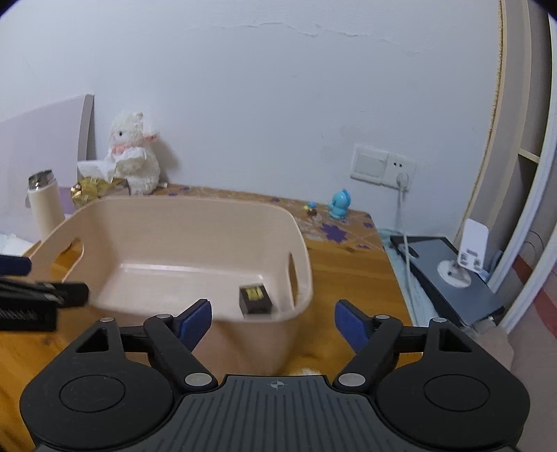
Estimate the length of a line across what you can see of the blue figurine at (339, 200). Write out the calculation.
Physical size ≈ 7.3 cm
Edges: (334, 218), (344, 189)
Size in pixels = sqrt((344 - 334)^2 + (218 - 189)^2) = 31 px
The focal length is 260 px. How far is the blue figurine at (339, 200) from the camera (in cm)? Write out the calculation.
Depth = focal length * physical size / size in pixels = 260 * 7.3 / 31 = 61.2 cm
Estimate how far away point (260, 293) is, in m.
0.32
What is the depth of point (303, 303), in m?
0.19
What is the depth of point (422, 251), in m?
0.59
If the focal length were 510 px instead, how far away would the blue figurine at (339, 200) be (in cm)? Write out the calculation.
Depth = focal length * physical size / size in pixels = 510 * 7.3 / 31 = 120.1 cm
